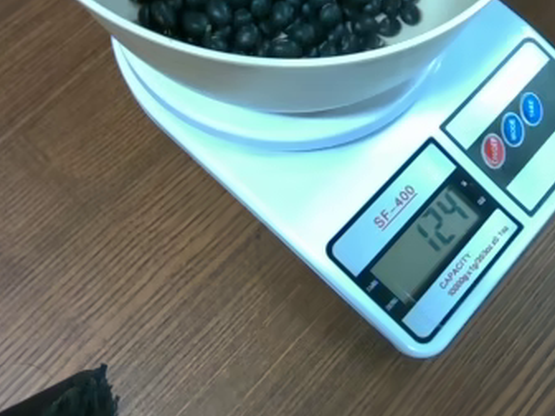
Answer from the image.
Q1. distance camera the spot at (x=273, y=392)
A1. It's about 21.9 centimetres away.

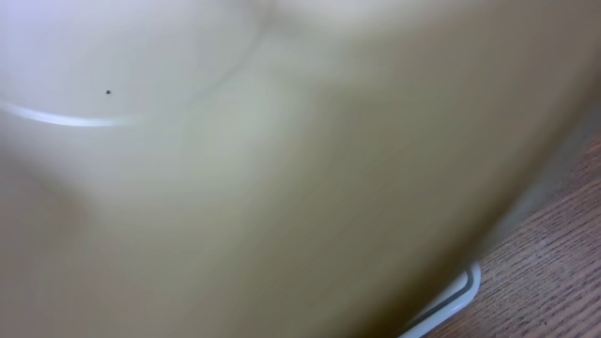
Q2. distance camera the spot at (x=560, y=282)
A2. It's about 14.4 centimetres away.

